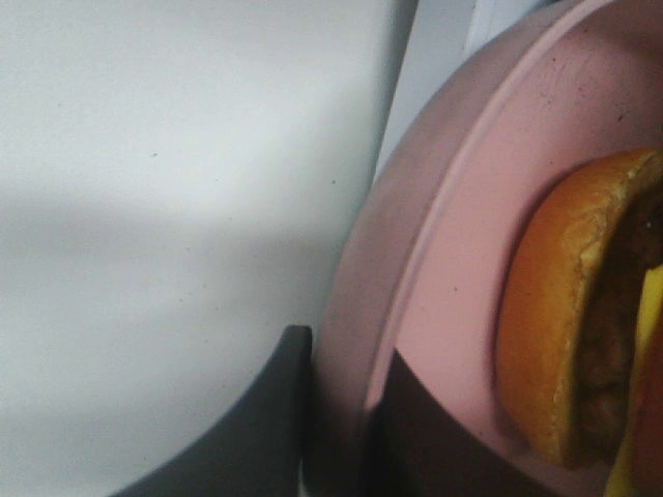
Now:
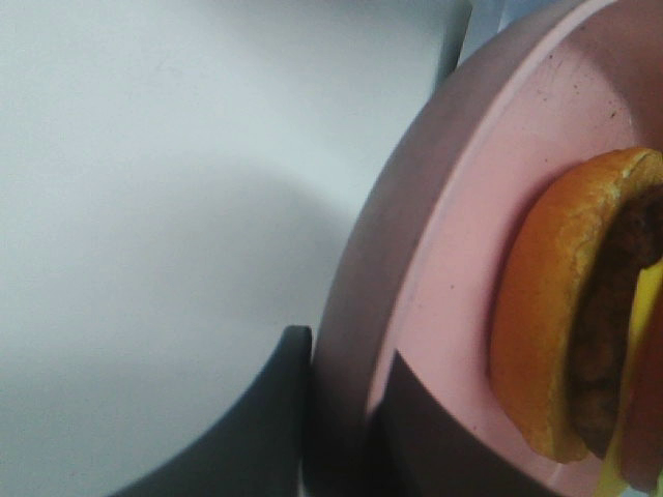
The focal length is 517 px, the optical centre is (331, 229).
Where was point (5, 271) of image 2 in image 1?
out of view
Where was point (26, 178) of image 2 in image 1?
out of view
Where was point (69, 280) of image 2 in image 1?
out of view
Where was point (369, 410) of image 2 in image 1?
on the gripper
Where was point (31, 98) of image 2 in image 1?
out of view
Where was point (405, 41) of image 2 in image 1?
[276, 18]
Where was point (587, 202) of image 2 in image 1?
moved
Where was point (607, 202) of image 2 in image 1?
moved
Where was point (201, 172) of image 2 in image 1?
out of view
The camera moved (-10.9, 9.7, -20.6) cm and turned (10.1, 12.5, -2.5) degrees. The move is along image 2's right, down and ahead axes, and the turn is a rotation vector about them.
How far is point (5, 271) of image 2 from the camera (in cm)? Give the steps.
In image 1: out of view, so can't triangulate
Estimated depth: about 20.9 cm
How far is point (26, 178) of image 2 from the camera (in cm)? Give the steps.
In image 1: out of view, so can't triangulate
Estimated depth: about 21.2 cm
